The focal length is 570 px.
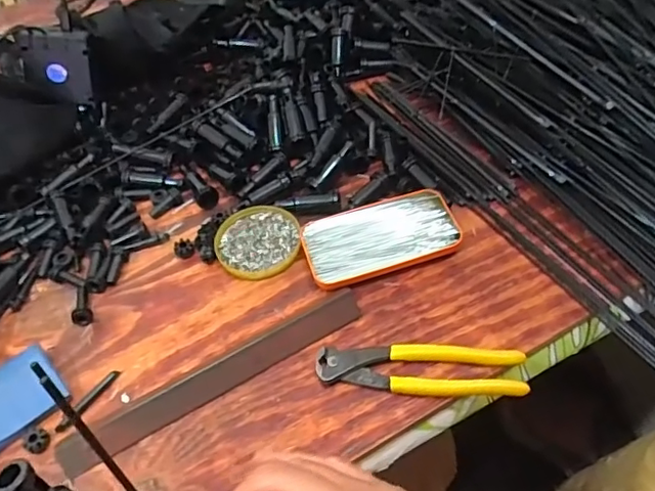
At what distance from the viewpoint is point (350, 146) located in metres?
0.609

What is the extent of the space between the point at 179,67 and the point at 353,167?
1.012ft

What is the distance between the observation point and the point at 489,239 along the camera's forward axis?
552 millimetres

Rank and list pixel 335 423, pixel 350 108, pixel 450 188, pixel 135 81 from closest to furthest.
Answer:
1. pixel 335 423
2. pixel 450 188
3. pixel 350 108
4. pixel 135 81

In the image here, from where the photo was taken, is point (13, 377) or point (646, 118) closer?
point (13, 377)

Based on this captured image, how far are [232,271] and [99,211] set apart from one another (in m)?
0.161

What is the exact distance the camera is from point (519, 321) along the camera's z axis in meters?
0.493

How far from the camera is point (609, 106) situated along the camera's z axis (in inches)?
21.70

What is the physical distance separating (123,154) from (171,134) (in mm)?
57

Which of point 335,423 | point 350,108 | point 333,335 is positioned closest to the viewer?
point 335,423

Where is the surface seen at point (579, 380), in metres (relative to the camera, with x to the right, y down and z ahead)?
(0.493, 0.263, 1.114)

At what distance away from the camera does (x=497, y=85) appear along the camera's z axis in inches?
23.99

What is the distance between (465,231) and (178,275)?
28.3 cm

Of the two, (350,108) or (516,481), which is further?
(516,481)

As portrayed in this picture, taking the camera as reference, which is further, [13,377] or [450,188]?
[450,188]

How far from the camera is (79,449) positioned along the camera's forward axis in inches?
17.47

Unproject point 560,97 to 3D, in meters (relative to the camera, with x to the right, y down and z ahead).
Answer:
(0.238, -0.151, 0.583)

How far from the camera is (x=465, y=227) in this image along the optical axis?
1.837ft

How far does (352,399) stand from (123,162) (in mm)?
377

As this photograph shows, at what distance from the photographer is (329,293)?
52.4 centimetres

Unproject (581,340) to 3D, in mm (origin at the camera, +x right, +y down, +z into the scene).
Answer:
(226, 84, 507)

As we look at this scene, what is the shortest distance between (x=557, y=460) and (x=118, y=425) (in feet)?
3.127

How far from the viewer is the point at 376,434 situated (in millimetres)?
447
